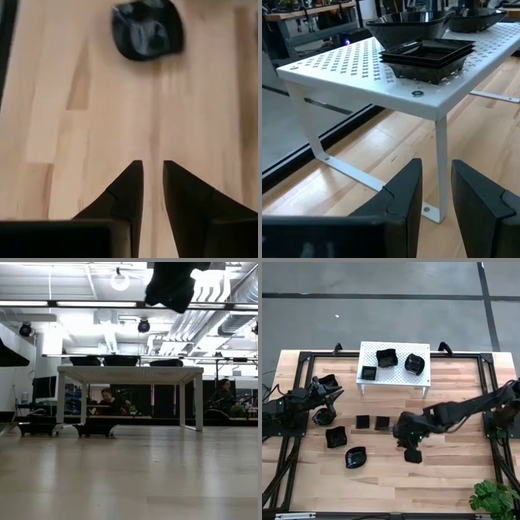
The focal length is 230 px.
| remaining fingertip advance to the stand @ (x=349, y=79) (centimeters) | 14.1 |
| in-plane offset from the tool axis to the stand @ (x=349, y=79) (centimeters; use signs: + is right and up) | [-8.1, 2.5] |
